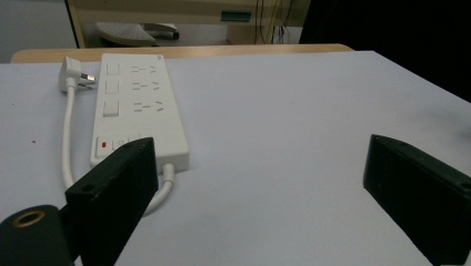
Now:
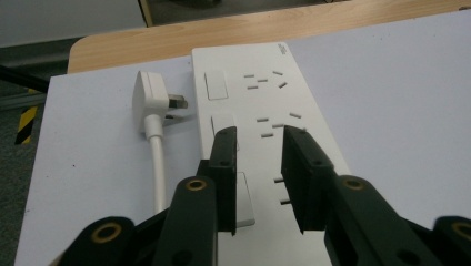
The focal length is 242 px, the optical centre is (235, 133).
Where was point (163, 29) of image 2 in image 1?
[90, 50]
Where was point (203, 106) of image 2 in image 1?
[103, 76]
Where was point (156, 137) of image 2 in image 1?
[71, 87]
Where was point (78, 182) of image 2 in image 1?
[15, 111]
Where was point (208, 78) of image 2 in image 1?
[109, 65]
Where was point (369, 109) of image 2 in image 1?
[208, 90]
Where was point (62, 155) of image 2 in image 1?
[5, 100]
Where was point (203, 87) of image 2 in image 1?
[105, 69]
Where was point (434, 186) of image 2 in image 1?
[229, 120]
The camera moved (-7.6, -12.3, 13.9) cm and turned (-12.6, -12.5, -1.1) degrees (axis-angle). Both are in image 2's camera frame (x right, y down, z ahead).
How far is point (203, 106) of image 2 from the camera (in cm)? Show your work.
Same point in image 1: (103, 76)
Lens distortion: small
Without the rotation = (103, 76) rotated by (12.6, 12.5, 1.1) degrees = (160, 22)
Parallax in y = 22 - 106 = -84 px
Pixels from centre = 22 - 133 = -111 px
Depth = (focal length × move down - pixels from centre × move ahead) / parallax = (242 × (-12.3) - (-111) × 13.9) / (-84) = (-2976.6 - (-1542.9)) / (-84) = -1433.7 / (-84) = 17.1 cm
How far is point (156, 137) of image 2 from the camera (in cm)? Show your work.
Same point in image 1: (71, 87)
Lens distortion: small
Without the rotation = (71, 87) rotated by (12.6, 12.5, 1.1) degrees = (133, 35)
Parallax in y = 35 - 137 = -102 px
Pixels from centre = 35 - 133 = -98 px
Depth = (focal length × move down - pixels from centre × move ahead) / parallax = (242 × (-12.3) - (-98) × 13.9) / (-102) = (-2976.6 - (-1362.2)) / (-102) = -1614.4 / (-102) = 15.8 cm
